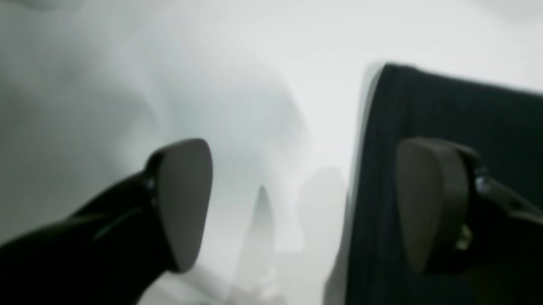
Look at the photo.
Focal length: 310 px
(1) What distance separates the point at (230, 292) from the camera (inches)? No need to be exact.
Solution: around 7in
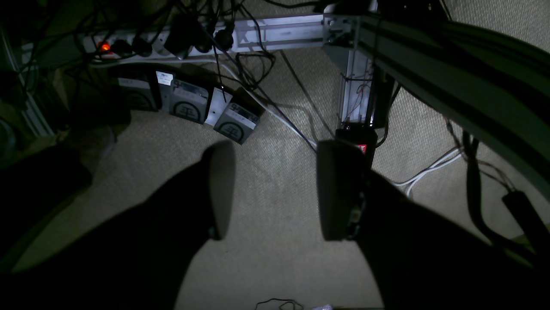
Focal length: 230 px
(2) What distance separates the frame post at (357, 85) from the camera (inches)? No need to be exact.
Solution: around 21in
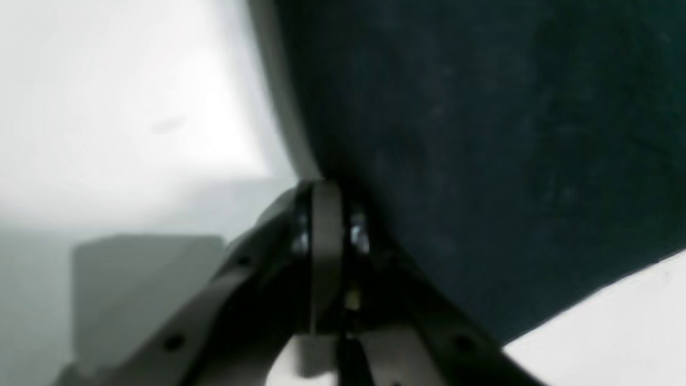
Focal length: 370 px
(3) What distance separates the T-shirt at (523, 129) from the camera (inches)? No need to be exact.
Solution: around 6in
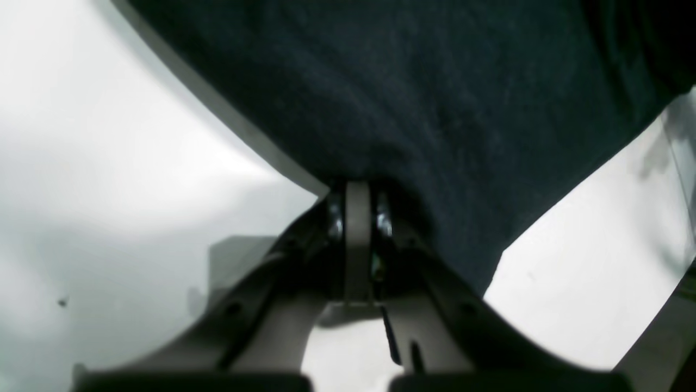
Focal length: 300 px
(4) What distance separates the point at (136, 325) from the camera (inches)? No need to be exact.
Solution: around 5in
